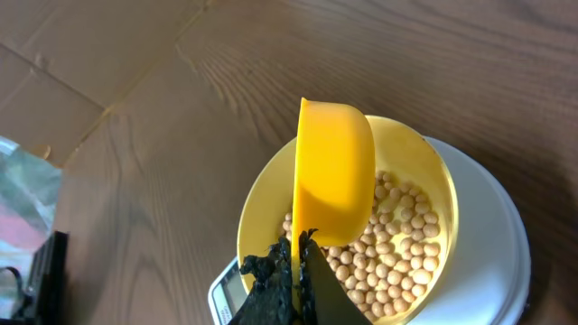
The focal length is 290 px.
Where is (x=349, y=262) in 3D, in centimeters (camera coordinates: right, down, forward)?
(3.7, 5.8, 16.9)

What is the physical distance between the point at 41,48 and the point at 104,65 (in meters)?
0.125

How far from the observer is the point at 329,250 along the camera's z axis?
0.178 meters

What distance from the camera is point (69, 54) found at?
69.6cm

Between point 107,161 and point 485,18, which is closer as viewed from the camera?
point 485,18

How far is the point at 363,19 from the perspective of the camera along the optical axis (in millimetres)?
360

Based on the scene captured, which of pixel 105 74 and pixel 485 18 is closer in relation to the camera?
pixel 485 18

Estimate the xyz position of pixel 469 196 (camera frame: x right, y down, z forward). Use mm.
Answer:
(98, 19, 157)

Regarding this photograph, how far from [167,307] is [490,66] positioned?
1.217ft

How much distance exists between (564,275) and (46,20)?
0.920 m

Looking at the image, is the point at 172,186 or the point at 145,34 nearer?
the point at 172,186

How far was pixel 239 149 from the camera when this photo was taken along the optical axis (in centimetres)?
36.8

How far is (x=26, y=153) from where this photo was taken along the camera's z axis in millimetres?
759

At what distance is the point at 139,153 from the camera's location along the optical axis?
1.777 ft

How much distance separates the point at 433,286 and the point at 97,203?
0.586m

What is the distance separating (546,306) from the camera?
0.485 ft

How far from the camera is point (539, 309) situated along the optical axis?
0.488 ft
